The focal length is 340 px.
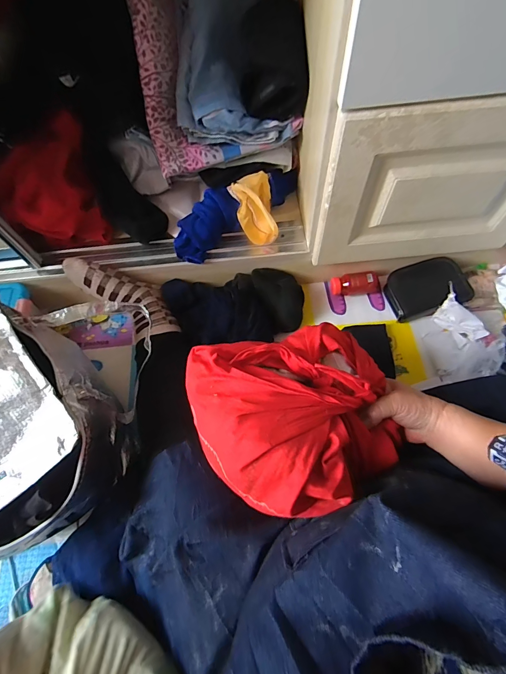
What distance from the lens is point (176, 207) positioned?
706 mm

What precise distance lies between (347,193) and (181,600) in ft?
1.968

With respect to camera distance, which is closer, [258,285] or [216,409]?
[216,409]

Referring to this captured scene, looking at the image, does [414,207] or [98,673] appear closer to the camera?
[98,673]

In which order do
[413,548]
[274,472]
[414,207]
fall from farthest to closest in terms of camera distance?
[414,207] → [274,472] → [413,548]

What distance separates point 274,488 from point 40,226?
62.9cm

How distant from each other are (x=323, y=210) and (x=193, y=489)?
46.9cm

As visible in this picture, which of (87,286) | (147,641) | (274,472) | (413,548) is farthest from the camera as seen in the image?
(87,286)

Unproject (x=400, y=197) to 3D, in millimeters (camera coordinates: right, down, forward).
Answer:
(239, -225, 545)

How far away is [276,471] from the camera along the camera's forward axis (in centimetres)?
35.9

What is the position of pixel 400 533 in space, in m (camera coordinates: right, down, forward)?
(0.104, 0.138, 0.234)

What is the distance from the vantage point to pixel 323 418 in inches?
15.35

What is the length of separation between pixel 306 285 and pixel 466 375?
0.359m

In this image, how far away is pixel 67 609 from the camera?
0.438m

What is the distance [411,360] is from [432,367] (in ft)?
0.134

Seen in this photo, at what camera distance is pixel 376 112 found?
0.420 meters

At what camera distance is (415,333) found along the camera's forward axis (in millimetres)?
697

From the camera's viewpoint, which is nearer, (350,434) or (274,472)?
(274,472)

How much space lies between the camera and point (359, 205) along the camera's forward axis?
557 mm

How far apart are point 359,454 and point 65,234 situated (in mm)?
648

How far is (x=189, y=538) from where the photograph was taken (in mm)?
417

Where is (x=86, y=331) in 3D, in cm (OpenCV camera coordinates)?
(-36.8, -1.1, 74.5)

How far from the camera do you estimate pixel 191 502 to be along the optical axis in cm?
43.3
